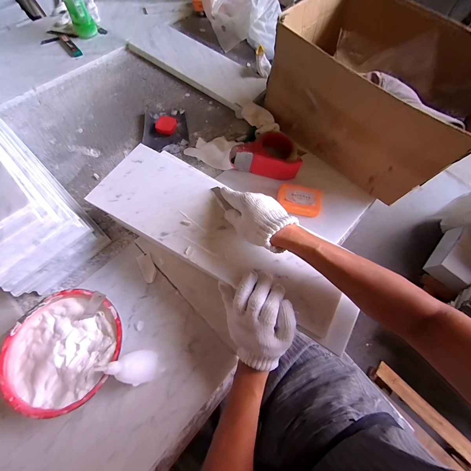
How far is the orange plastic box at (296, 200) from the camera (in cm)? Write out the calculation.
Edges: (276, 196), (321, 205)
Actual span ~ 10.1 cm
Span in the image = sqrt((321 - 276)**2 + (205 - 196)**2) = 46 px
Focal length ~ 220 px
Distance from the camera = focal length * actual span / span in the image = 220 * 10.1 / 46 = 48.3 cm
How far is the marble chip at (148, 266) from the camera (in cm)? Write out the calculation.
Edges: (141, 254), (153, 281)
Actual span ~ 5.7 cm
Span in the image = sqrt((153 - 141)**2 + (281 - 254)**2) = 30 px
Distance from the camera = focal length * actual span / span in the image = 220 * 5.7 / 30 = 41.8 cm
